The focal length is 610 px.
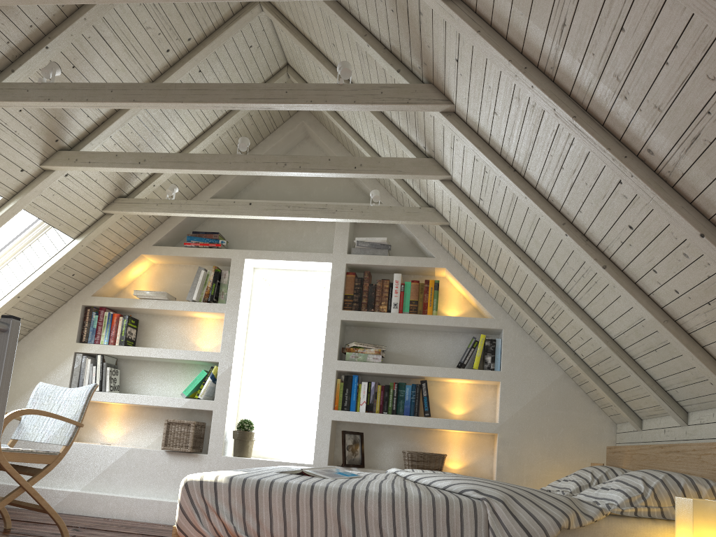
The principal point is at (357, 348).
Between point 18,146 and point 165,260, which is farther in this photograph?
point 165,260

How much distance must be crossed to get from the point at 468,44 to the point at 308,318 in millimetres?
2709

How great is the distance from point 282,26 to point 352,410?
2229 mm

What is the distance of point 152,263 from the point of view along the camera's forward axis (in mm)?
4459

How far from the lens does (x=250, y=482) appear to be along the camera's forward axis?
80.4 inches

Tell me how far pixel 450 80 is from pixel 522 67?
53cm

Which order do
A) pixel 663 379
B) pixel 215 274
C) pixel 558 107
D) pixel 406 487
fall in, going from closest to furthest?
pixel 558 107, pixel 406 487, pixel 663 379, pixel 215 274

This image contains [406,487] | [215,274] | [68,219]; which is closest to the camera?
[406,487]

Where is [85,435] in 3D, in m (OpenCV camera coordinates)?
(-1.91, 0.61, 4.32)

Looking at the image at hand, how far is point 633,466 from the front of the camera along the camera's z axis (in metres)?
2.98

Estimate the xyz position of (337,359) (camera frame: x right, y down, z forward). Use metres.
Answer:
(-0.13, 0.07, 3.97)

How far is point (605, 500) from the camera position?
2246 mm

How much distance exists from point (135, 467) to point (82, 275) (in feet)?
4.40

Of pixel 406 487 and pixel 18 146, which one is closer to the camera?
pixel 406 487

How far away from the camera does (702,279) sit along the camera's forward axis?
1790 millimetres

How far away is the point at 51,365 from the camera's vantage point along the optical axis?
422 centimetres

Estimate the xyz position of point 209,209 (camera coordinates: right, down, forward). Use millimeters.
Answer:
(-889, -832, 3679)

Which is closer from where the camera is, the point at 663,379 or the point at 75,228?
the point at 663,379

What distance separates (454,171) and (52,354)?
3032 millimetres

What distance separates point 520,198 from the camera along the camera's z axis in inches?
91.3

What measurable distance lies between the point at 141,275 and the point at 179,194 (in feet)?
2.30

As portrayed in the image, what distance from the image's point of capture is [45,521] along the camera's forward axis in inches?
140

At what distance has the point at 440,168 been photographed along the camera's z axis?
290 cm
